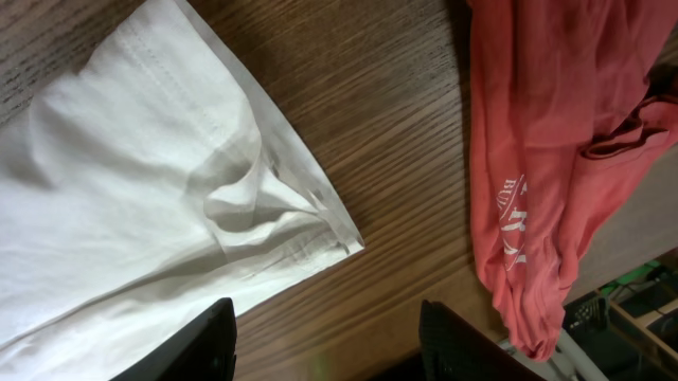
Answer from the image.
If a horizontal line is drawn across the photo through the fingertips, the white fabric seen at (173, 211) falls above it.
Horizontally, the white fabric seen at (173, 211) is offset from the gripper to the left.
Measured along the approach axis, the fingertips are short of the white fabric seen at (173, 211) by 3.4 in.
